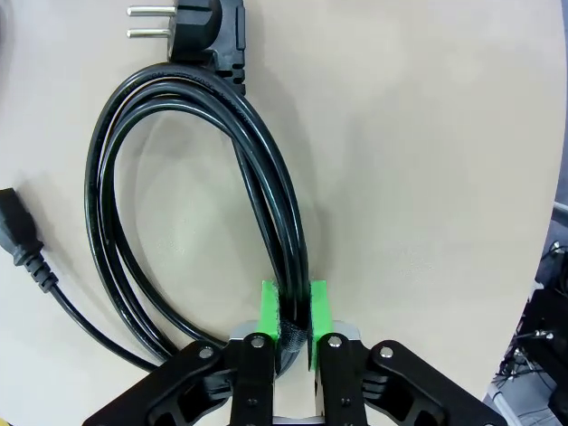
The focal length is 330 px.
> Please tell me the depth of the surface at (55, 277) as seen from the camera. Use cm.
14.6 cm
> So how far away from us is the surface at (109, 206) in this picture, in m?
0.138 m
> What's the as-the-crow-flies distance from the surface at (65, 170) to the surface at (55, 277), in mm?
58 mm
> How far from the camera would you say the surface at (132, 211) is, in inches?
5.9 in
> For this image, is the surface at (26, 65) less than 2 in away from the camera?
No
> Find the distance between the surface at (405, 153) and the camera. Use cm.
14.2 cm
